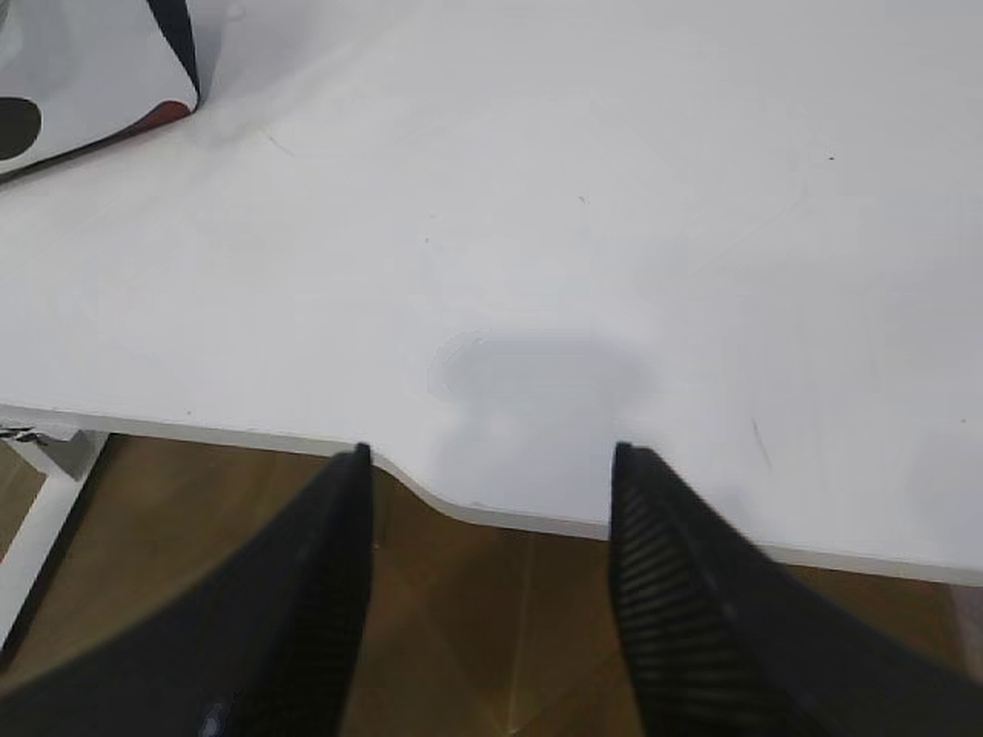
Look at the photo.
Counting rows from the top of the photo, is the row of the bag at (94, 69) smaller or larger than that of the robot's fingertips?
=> The row number is smaller for the bag at (94, 69).
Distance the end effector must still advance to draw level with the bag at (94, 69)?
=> Approximately 15.0 inches.
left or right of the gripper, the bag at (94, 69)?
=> Left!
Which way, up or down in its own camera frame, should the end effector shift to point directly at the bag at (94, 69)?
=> In the picture, up.
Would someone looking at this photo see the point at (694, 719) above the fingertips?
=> No.
